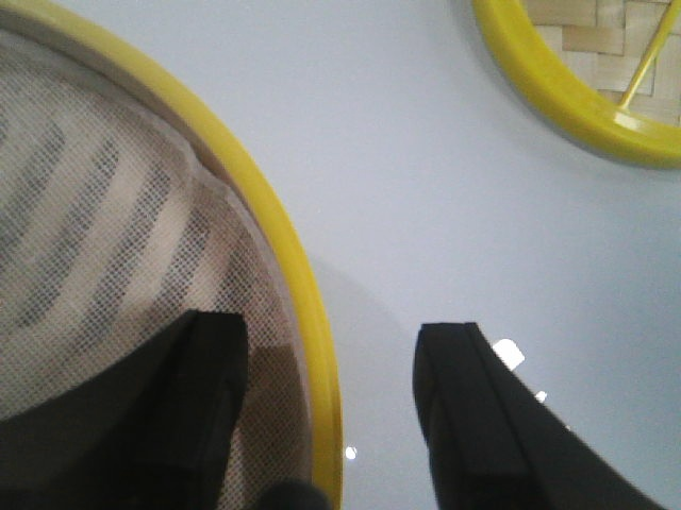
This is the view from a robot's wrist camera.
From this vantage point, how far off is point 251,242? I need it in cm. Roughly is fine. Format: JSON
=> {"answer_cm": 18}
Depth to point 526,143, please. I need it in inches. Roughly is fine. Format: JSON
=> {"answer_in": 11}
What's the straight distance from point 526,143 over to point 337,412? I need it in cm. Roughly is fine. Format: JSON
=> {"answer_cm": 18}
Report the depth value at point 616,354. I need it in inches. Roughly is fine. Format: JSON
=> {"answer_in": 10}
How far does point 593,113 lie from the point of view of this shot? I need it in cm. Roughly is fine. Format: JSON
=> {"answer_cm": 26}
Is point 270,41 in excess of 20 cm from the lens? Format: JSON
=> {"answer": true}
